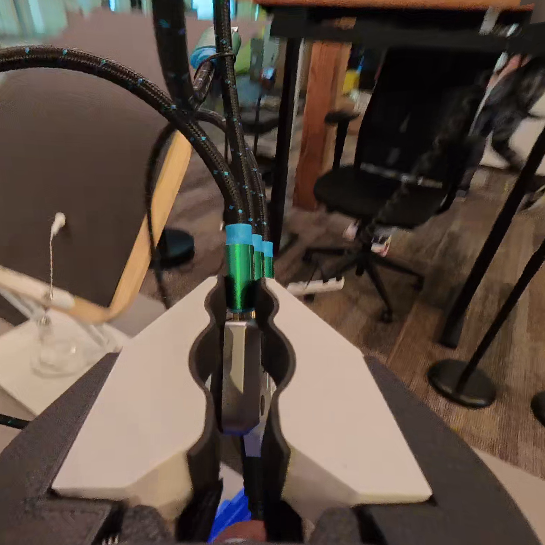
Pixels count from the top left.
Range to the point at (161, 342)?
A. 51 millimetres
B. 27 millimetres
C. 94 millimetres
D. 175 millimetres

C

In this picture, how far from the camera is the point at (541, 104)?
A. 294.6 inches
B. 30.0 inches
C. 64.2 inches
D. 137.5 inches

D

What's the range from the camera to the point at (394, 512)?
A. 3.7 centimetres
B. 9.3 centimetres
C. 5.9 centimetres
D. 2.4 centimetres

C

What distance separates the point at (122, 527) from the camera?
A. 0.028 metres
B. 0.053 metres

B

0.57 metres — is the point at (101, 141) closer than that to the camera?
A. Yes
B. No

A

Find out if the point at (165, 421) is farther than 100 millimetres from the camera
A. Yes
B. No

B

